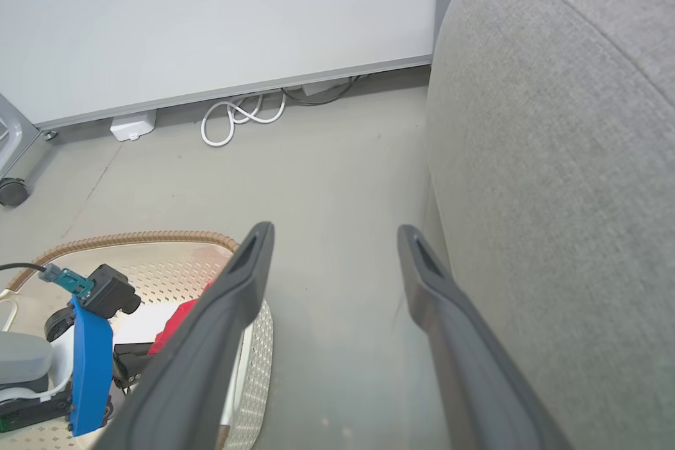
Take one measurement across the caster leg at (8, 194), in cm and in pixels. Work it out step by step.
Actual size ≈ 6.5 cm
Endpoints: (0, 203), (22, 180)
Apparent size = √((22 - 0)² + (203 - 180)²) = 32 px
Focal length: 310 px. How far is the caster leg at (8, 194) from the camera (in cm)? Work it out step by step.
Distance = focal length × actual size / apparent size = 310 × 6.5 / 32 = 63.0 cm
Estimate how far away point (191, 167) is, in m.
0.64
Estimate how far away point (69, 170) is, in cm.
69.9
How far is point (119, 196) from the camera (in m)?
0.62
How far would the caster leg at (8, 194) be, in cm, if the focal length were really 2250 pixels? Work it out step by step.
Distance = focal length × actual size / apparent size = 2250 × 6.5 / 32 = 457.0 cm
